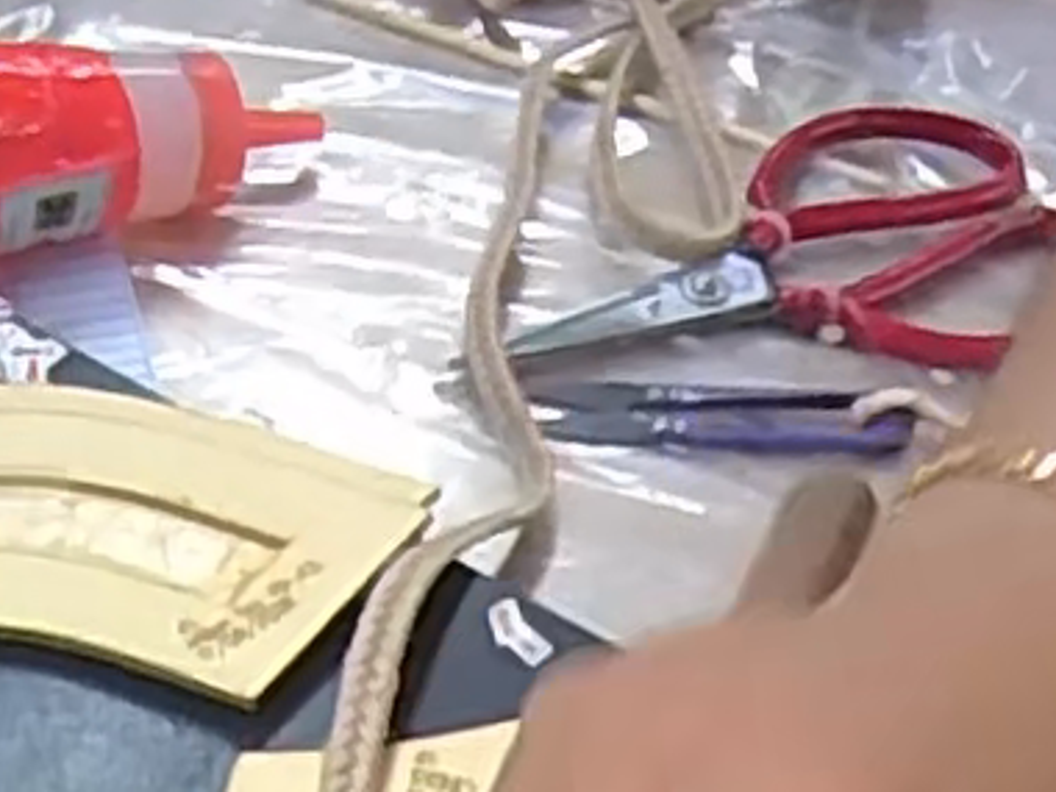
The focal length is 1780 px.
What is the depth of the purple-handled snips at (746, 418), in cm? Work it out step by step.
Opposite edges: (535, 406), (917, 421)
True size ≈ 10.1 cm
Size in the image = sqrt((917 - 535)^2 + (421 - 406)^2) = 382 px
Distance = focal length * true size / size in the image = 1780 * 10.1 / 382 = 47.1 cm
